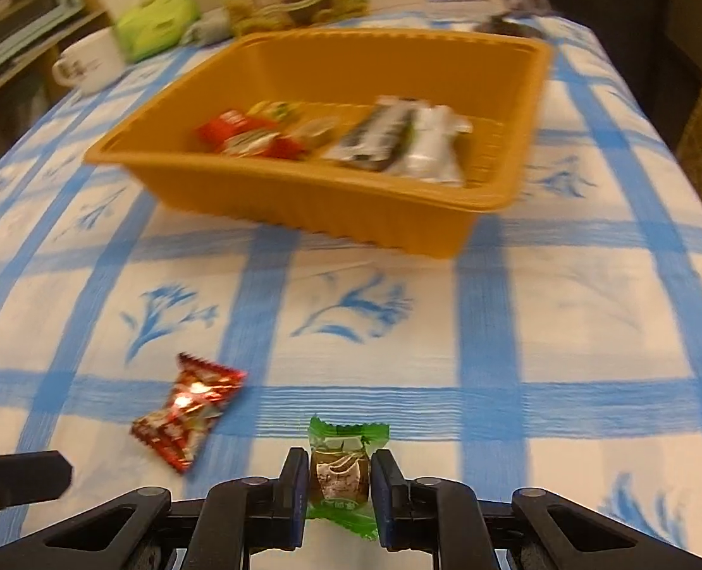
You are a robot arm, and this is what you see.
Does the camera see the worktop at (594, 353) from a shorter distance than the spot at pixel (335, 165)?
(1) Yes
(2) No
1
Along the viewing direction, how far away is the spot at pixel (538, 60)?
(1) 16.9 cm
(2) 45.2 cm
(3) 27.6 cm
3
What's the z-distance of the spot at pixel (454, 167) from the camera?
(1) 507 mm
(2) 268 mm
2
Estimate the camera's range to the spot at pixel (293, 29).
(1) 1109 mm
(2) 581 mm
2
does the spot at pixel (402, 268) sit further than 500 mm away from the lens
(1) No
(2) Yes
1
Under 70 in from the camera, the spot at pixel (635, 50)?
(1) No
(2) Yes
2
